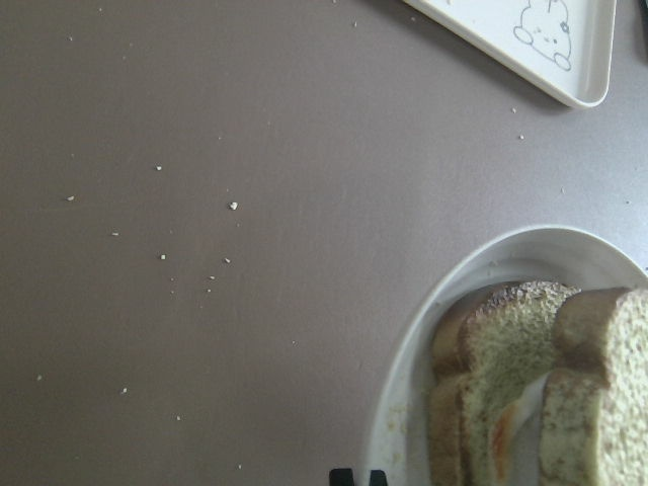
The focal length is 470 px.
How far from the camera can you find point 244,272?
240mm

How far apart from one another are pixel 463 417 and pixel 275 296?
0.12 metres

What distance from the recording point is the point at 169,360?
21.9 cm

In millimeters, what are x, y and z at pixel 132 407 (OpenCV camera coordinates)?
(-85, 72, 209)

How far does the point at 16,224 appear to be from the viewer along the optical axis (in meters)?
0.20

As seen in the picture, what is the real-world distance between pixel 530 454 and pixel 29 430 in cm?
19.2

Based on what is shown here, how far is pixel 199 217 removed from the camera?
9.29 inches

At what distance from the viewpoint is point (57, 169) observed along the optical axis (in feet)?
0.70

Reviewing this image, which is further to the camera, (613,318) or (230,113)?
(230,113)

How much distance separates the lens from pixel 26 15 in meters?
0.22

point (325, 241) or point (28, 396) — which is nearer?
point (28, 396)

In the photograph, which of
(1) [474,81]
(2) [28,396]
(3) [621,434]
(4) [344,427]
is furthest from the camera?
(1) [474,81]

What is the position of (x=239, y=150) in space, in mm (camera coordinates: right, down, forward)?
(-45, -51, 251)

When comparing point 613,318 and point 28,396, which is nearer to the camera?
point 613,318

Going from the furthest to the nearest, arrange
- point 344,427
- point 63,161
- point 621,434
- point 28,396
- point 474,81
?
point 474,81 > point 344,427 > point 63,161 > point 28,396 > point 621,434

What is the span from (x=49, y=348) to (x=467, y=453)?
6.80 inches

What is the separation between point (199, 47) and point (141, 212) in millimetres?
97

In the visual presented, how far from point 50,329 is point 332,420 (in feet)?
0.46

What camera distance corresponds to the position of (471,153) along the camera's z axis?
31.6 centimetres

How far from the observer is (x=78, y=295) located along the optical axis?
0.21 m

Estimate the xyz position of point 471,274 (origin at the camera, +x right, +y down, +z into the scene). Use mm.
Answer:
(59, 12, 190)

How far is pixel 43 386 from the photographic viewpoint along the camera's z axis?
197mm

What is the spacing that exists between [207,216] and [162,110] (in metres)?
0.06
